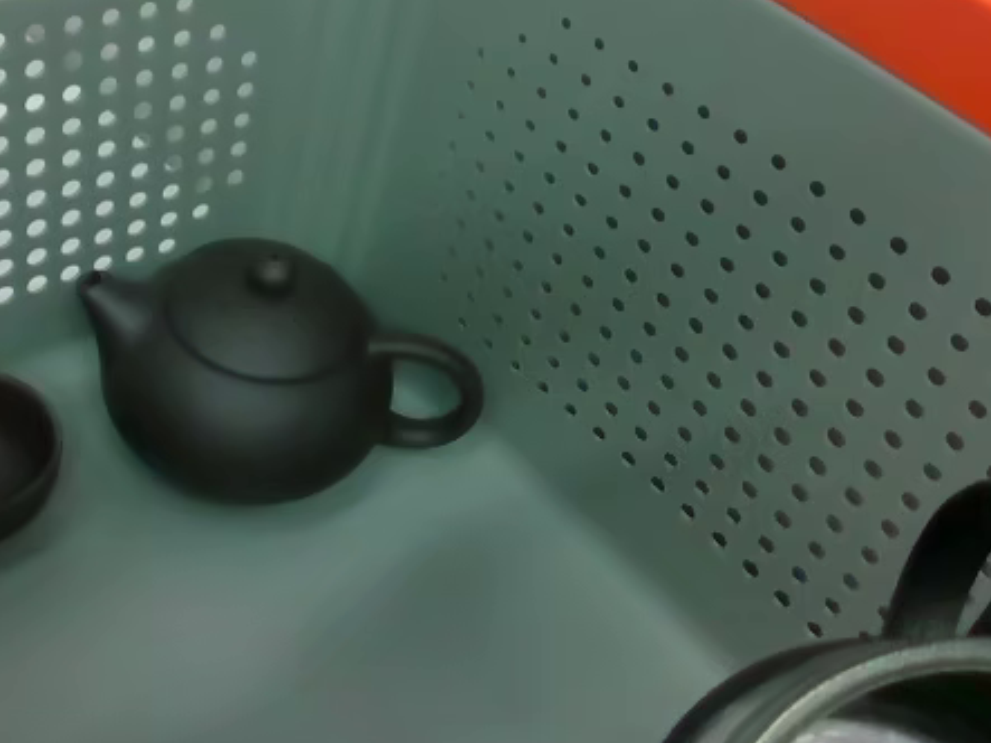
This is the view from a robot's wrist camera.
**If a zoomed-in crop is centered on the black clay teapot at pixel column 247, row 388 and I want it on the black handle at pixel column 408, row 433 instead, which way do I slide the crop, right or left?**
right

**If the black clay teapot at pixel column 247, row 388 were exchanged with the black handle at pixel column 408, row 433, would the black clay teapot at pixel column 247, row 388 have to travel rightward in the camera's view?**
yes

